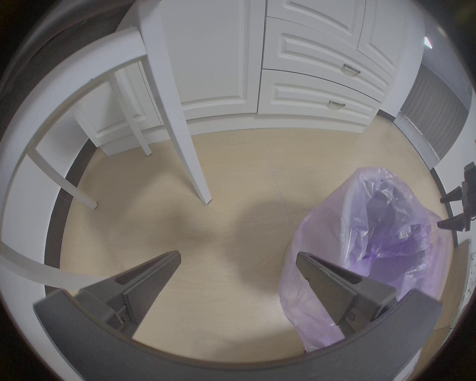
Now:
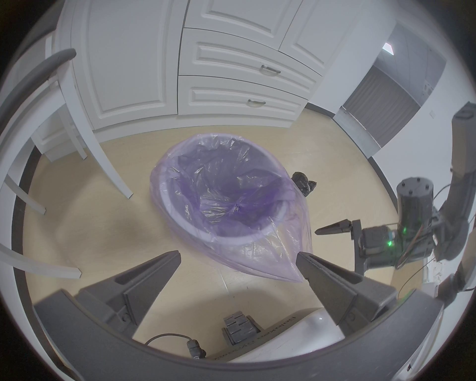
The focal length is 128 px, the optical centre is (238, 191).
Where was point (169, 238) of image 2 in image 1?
[258, 256]
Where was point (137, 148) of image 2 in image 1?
[212, 148]
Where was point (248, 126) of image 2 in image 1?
[324, 130]
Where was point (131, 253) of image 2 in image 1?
[207, 271]
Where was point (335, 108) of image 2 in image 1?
[395, 111]
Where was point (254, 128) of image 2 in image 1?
[331, 133]
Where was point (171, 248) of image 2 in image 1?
[261, 269]
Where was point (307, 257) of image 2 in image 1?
on the gripper
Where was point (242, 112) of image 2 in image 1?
[321, 115]
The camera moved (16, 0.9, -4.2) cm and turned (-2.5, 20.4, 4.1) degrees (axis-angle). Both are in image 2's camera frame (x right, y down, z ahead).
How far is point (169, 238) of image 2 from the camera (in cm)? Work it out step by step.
In image 1: (258, 256)
Lens distortion: too large to triangulate
Depth: about 34.4 cm
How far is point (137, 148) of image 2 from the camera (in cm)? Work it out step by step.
In image 1: (212, 148)
Lens distortion: too large to triangulate
Depth: about 45.9 cm
